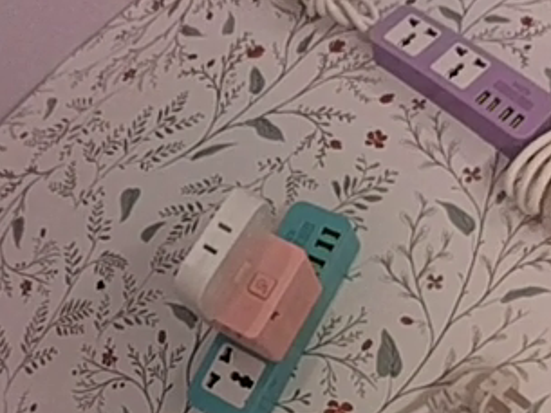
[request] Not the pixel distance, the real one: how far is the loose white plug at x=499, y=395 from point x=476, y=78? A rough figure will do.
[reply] Around 9 inches.
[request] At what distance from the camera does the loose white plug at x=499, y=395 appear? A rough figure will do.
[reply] Looks like 13 inches.
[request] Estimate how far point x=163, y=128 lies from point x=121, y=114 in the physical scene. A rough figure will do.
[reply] Just about 2 inches.
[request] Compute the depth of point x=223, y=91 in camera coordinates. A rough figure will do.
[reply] 21 inches, roughly.
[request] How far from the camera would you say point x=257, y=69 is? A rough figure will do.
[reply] 21 inches or so.
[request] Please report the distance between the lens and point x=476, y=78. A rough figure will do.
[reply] Estimated at 17 inches.
